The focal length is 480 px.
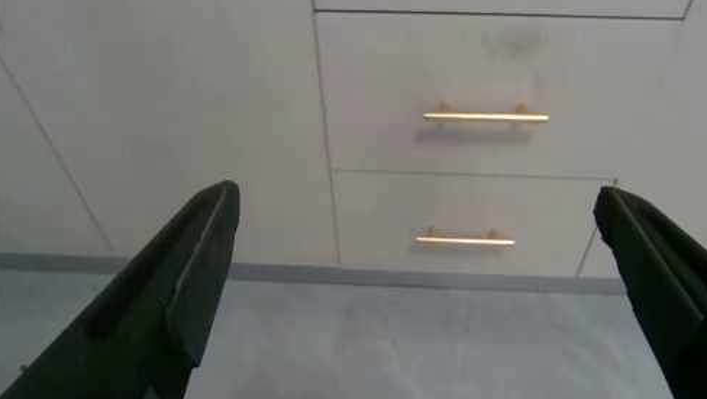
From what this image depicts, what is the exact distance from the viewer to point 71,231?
2.706 ft

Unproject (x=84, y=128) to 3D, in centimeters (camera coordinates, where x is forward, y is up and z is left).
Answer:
(67.1, 9.7, 36.4)

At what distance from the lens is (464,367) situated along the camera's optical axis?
0.72 metres

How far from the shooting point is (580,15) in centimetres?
50.3

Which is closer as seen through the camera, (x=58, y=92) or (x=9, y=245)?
(x=58, y=92)

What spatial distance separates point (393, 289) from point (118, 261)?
51.2 cm

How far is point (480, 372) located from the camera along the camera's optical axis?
715 mm

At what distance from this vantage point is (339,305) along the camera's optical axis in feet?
2.66

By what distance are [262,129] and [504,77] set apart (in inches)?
12.57

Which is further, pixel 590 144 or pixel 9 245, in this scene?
pixel 9 245

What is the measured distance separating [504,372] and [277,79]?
54.3 centimetres

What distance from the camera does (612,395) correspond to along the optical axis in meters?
0.69

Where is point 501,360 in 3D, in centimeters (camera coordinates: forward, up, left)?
(72.4, -25.3, -23.4)

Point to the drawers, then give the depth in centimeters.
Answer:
[506,80], 56.5 centimeters

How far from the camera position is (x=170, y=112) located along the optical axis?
0.64 metres

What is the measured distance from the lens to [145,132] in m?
0.67

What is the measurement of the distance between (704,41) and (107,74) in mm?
707
